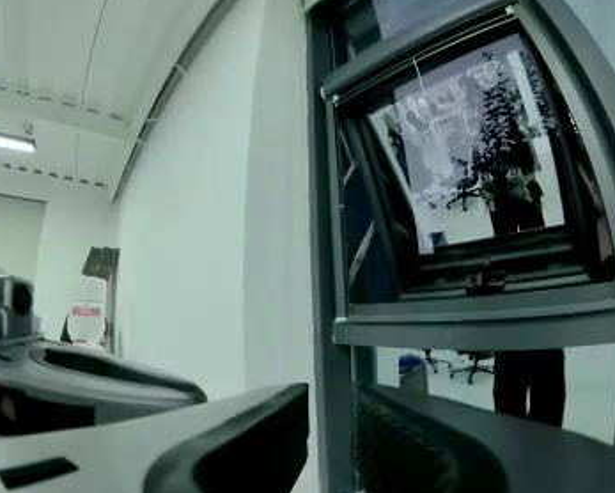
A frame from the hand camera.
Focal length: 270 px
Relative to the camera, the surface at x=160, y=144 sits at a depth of 170.2 cm.
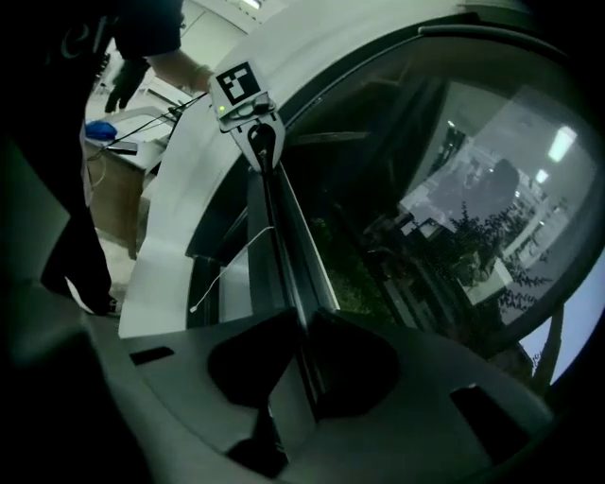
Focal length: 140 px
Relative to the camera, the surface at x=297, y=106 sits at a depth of 33.3 cm.
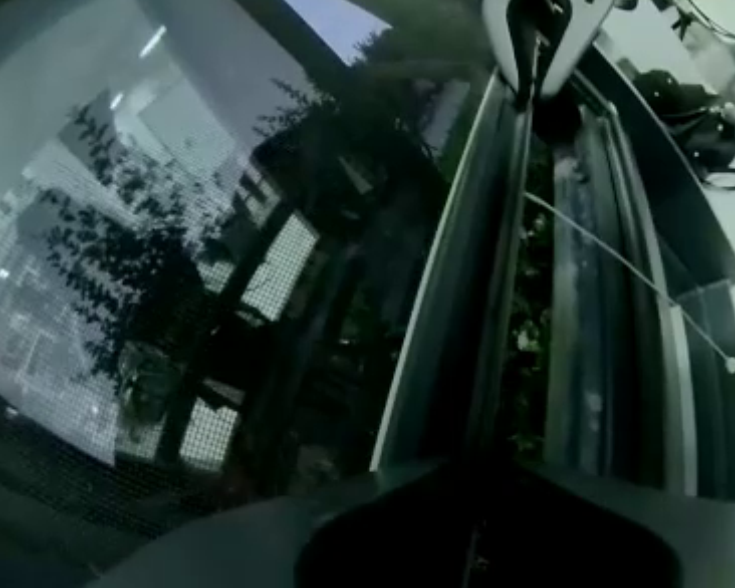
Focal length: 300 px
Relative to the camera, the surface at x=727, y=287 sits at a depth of 40.1 cm.
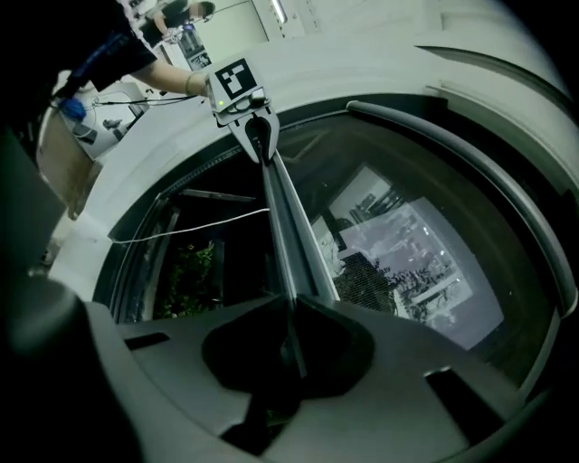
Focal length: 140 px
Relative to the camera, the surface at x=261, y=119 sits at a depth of 21.7 cm.
